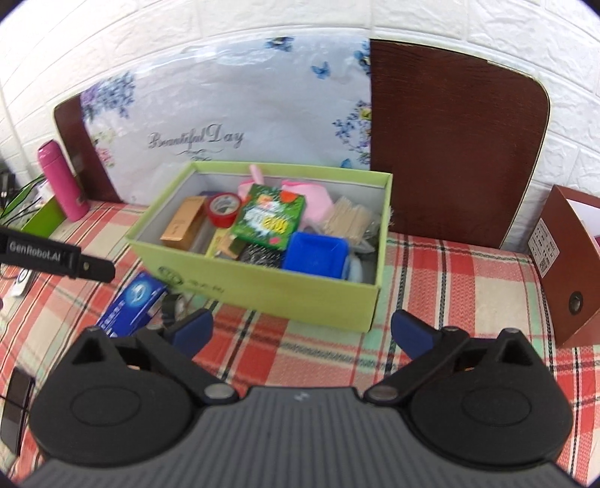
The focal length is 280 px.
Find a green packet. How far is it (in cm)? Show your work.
Position in the image: (267, 221)
Opposite edges: (241, 208), (298, 225)
Span in pixels = sqrt((298 - 241)**2 + (225 - 208)**2) = 59 px
Actual span ~ 6.2 cm
Depth = focal length * actual span / span in pixels = 280 * 6.2 / 59 = 29.4 cm
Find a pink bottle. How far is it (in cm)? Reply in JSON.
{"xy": [67, 192], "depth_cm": 44.7}
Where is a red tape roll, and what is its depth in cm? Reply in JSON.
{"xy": [224, 205], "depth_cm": 33.5}
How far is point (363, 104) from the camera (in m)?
0.26
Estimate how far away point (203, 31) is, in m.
0.25
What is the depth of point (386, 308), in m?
0.29
